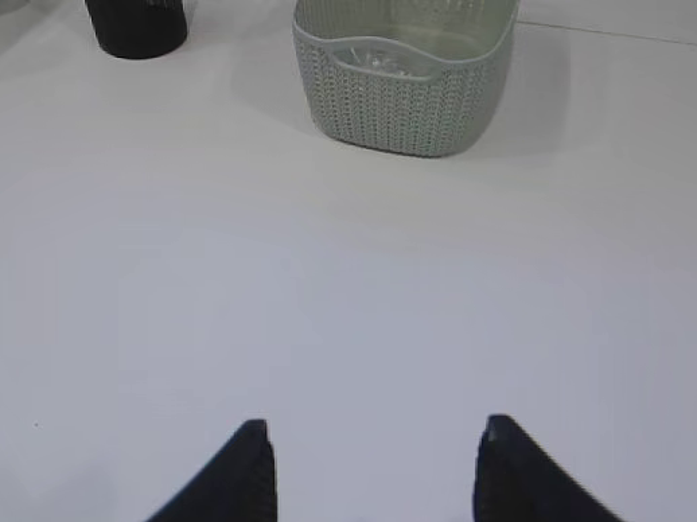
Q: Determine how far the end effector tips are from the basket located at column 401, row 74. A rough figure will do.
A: 36 cm
